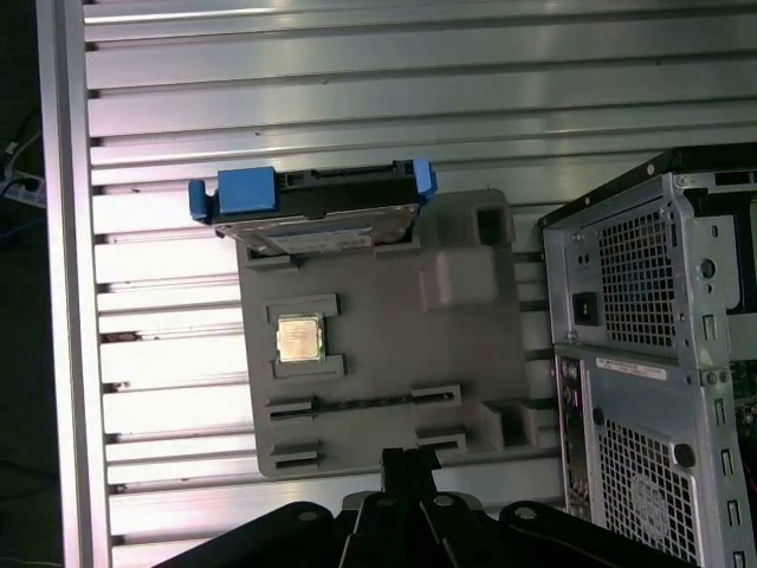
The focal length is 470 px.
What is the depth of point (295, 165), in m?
0.381
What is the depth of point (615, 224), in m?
0.292
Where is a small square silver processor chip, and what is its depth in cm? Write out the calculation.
Location: (301, 331)
Edges: (276, 339), (322, 336)
Size in the image = √((322 - 276)² + (339 - 336)²) = 46 px
True size ≈ 3.5 cm
Depth = focal length · true size / size in the image = 470 · 3.5 / 46 = 35.8 cm
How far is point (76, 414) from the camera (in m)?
0.369
